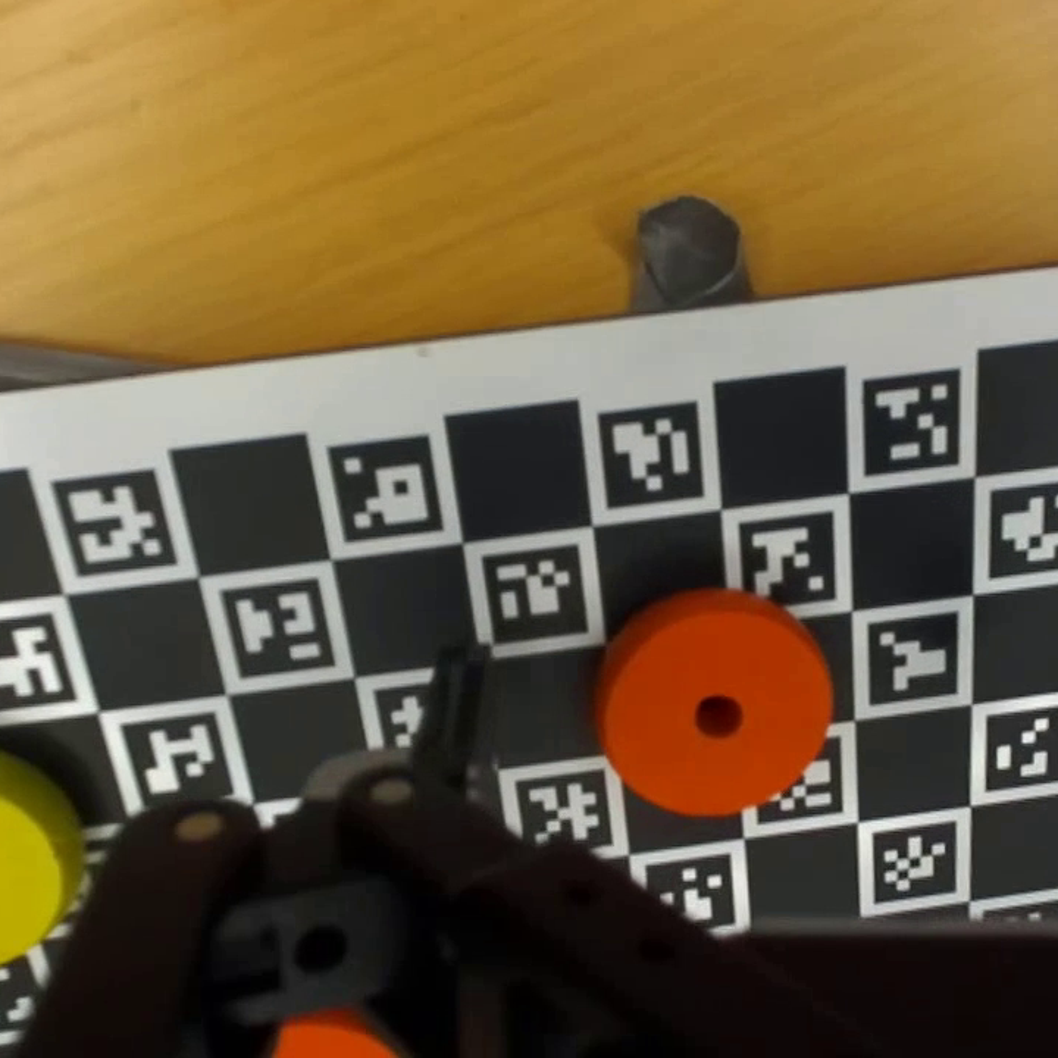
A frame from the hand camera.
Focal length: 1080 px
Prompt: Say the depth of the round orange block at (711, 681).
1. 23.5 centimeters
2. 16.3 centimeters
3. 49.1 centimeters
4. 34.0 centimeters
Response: 2. 16.3 centimeters

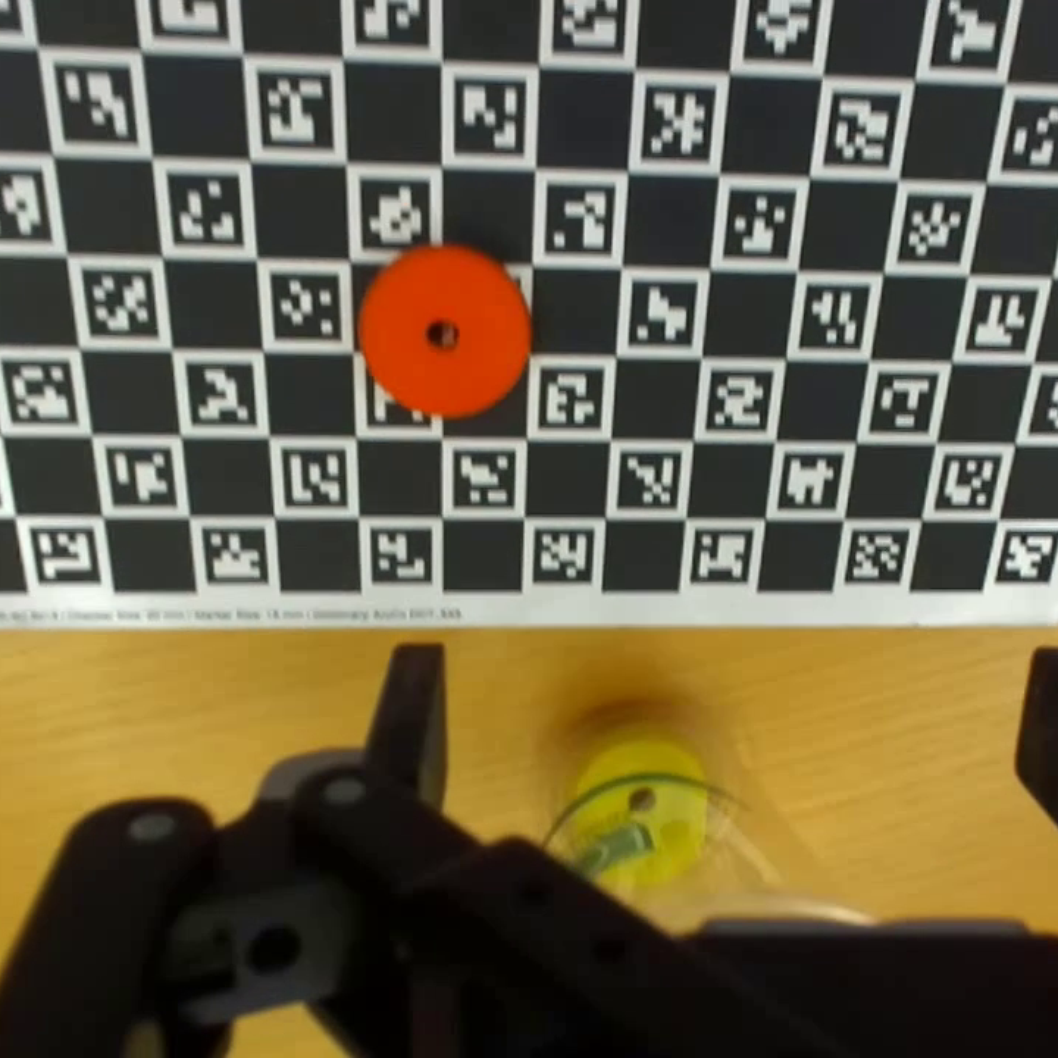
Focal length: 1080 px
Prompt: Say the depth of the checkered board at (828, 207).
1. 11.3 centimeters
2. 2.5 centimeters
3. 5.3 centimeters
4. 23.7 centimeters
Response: 4. 23.7 centimeters

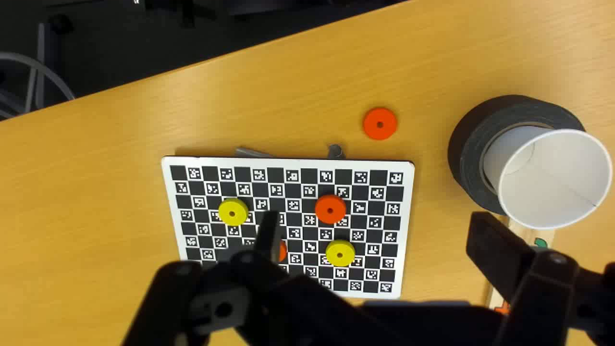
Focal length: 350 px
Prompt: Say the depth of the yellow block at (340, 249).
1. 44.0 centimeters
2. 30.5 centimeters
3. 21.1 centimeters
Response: 1. 44.0 centimeters

